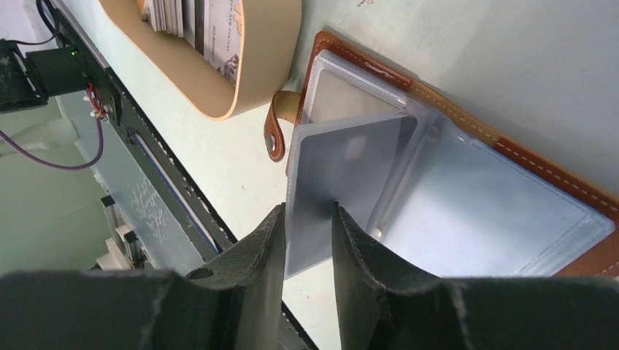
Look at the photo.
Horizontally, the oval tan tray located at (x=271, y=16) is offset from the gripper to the left.
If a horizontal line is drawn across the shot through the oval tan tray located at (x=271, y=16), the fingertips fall below it.
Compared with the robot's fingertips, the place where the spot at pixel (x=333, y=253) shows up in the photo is lower.
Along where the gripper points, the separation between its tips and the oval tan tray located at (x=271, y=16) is 6.8 centimetres.
